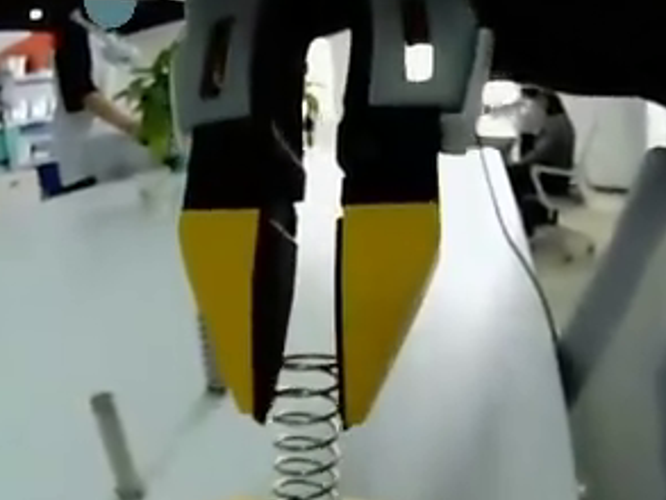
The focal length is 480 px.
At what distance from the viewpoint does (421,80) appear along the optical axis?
10.4 cm

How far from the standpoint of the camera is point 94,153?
1.46m

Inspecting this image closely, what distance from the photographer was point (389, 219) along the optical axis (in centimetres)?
9.7

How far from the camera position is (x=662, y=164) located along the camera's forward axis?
265 mm

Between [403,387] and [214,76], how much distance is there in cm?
23.3

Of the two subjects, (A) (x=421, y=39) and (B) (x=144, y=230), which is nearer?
(A) (x=421, y=39)

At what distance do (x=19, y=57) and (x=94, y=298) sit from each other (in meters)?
4.93

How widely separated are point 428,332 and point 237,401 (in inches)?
10.95

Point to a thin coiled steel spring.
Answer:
[305, 464]

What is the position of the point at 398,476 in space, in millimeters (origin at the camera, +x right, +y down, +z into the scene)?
(33, 110, 215)

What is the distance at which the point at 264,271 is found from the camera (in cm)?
10.7

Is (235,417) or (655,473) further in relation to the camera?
(235,417)

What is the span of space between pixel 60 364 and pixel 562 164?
3.31 metres

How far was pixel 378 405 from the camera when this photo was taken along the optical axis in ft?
0.90

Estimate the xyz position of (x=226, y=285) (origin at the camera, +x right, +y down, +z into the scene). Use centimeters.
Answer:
(-2.4, 0.8, 10.4)

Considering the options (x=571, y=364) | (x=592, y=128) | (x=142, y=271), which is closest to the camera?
(x=571, y=364)

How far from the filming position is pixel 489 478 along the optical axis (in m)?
0.21

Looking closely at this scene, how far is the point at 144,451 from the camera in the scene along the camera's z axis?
23.4 centimetres
